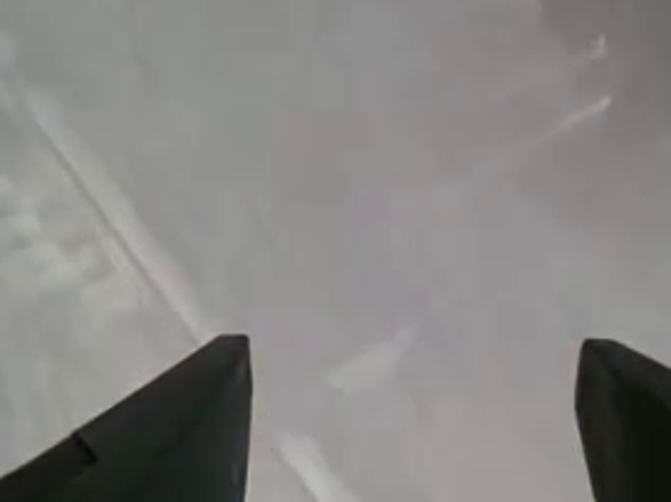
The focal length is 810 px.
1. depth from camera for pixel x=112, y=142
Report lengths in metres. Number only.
0.234
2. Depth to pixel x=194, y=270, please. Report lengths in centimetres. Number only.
21.3
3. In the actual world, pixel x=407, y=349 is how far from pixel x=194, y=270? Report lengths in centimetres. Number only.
5.9
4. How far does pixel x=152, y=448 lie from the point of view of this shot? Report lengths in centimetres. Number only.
7.0
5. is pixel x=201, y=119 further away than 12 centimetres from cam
Yep
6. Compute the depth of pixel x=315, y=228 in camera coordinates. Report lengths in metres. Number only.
0.227
